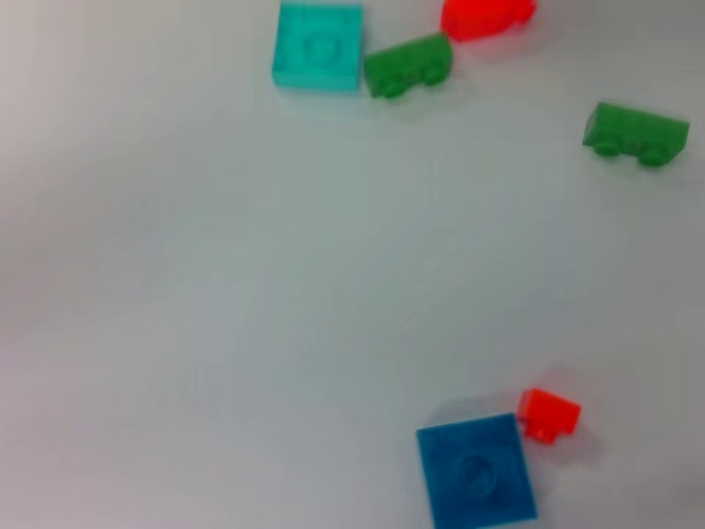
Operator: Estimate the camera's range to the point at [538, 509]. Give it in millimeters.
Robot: 213 millimeters
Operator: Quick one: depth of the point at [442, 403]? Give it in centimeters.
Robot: 22.3 centimeters
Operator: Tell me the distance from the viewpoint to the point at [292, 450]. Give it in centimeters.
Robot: 22.1 centimeters
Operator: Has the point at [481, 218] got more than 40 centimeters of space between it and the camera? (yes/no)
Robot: No
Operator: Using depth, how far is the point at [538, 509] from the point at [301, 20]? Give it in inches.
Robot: 7.6 inches
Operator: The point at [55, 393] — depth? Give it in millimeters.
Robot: 228 millimeters
